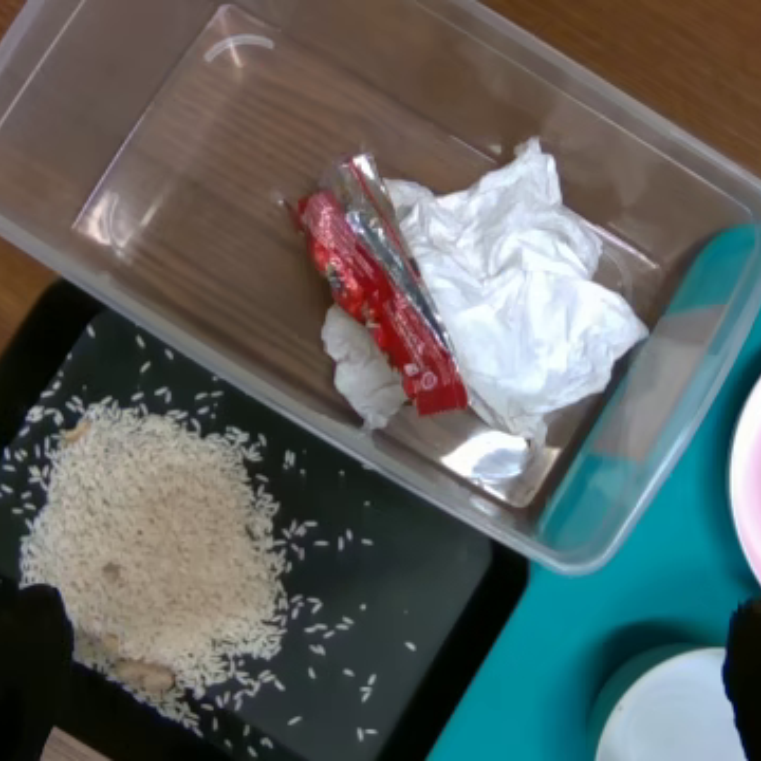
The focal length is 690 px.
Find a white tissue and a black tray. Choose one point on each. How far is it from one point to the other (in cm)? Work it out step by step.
White tissue: pixel (542, 328), depth ~ 34.3 cm
Black tray: pixel (434, 580), depth ~ 36.5 cm
Difference across the image ~ 14.2 cm
Depth difference = 36.5 - 34.3 = 2.2 cm
Distance = sqrt(difference across the image**2 + depth difference**2) = sqrt(14.2**2 + 2.2**2) = 14.4 cm
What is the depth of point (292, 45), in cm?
38.1
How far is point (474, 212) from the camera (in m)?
0.34
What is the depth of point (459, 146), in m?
0.38
